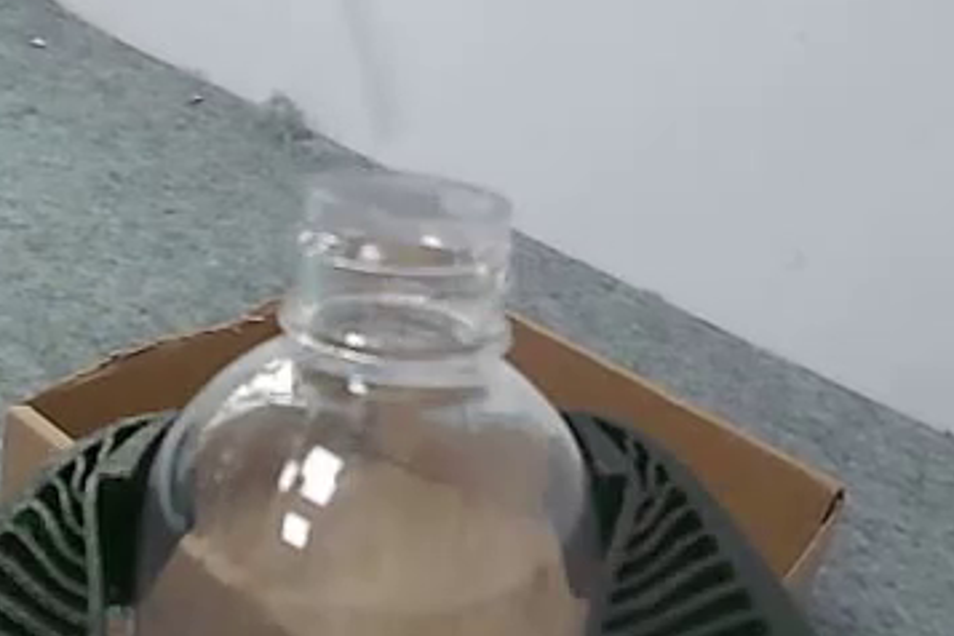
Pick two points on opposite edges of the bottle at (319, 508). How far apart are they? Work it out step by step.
Physical size ≈ 4.2 cm
Edges: (148, 491), (595, 537)
Size in the image = √((595 - 148)² + (537 - 491)²) = 449 px
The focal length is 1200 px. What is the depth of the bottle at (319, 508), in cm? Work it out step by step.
Depth = focal length × physical size / size in the image = 1200 × 4.2 / 449 = 11.2 cm
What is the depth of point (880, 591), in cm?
37.5
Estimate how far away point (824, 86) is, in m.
0.471
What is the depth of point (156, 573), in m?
0.109
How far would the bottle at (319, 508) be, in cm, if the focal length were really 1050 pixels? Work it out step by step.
Depth = focal length × physical size / size in the image = 1050 × 4.2 / 449 = 9.8 cm
